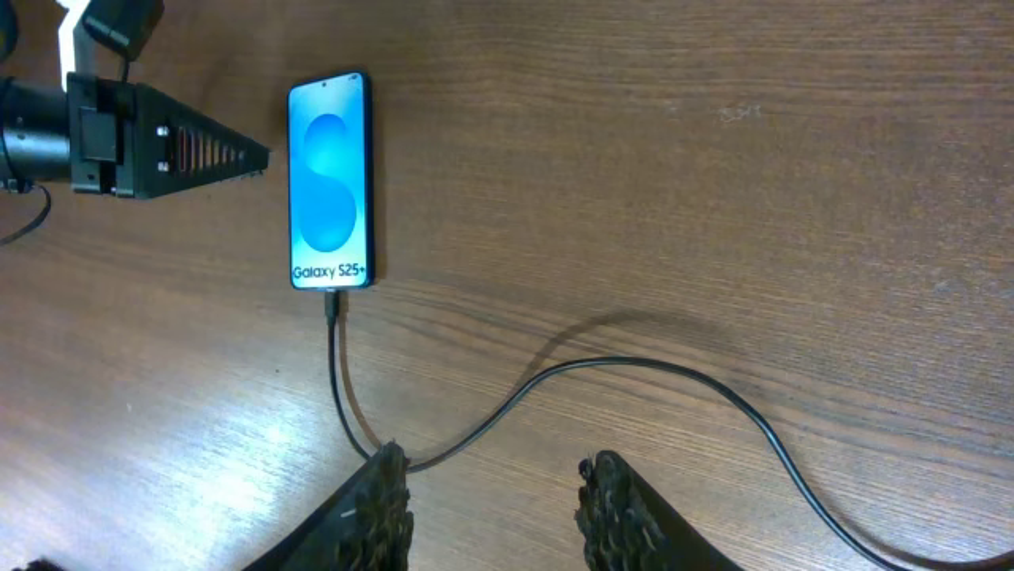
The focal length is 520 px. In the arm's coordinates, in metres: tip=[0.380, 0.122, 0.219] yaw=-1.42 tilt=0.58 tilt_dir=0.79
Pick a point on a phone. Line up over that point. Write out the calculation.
Phone: pixel (328, 102)
Going straight down, the gripper lands at: (642, 353)
Error right in the picture ≈ -0.227 m
Error up in the picture ≈ 0.177 m
Picture right, in the arm's axes = (cos(yaw), sin(yaw)) = (cos(-1.42), sin(-1.42)) = (0.150, -0.989)
Picture up, in the arm's axes = (-sin(yaw), cos(yaw)) = (0.989, 0.150)
Move = error right × picture right + error up × picture up = -0.227 × (0.150, -0.989) + 0.177 × (0.989, 0.150) = (0.141, 0.251) m
New position = tip + move = (0.380, 0.122) + (0.141, 0.251) = (0.521, 0.373) m
Length of the move = √(0.141² + 0.251²) = 0.288 m
Lined up before moving (within 0.02 m)? 0.288 ≥ 0.02, so no
